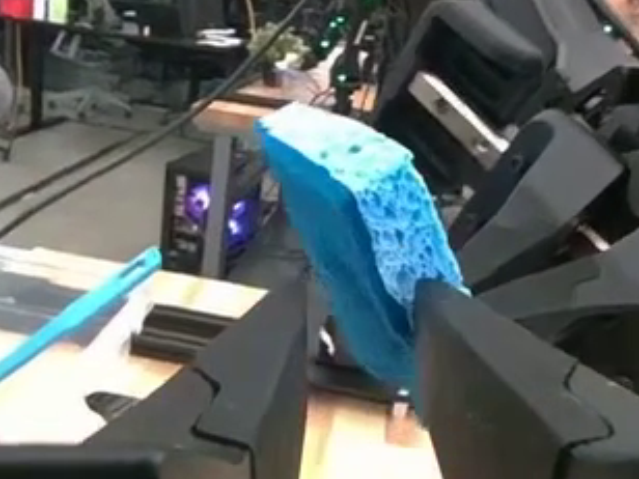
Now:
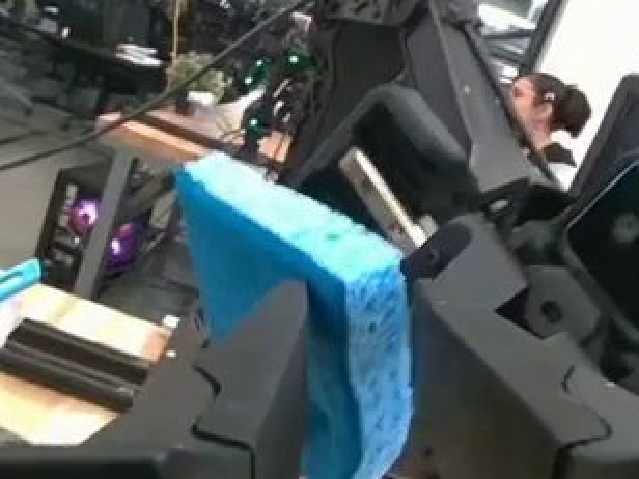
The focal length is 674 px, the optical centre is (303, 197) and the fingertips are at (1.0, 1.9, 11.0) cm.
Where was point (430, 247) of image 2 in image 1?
[512, 153]
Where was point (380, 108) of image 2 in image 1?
[438, 23]
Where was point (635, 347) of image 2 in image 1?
out of view
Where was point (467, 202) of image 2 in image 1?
[559, 105]
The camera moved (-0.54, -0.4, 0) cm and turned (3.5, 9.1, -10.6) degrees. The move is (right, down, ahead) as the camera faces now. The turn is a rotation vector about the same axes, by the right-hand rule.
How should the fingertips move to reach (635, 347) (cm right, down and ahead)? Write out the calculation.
In image 1: out of view, so can't triangulate
Depth ≈ 19.5 cm
Right of the camera = (x - centre x) * depth / focal length = (635 - 303) * 19.5 / 674 = 9.6 cm
Down from the camera = (y - centre y) * depth / focal length = (347 - 197) * 19.5 / 674 = 4.3 cm
From the fingertips = (right, down, depth) - fingertips = (9.6, 4.3, 19.5) - (1.0, 1.9, 11.0) = (8.6, 2.4, 8.5) cm
If I closed now, would that point be between the fingertips? no
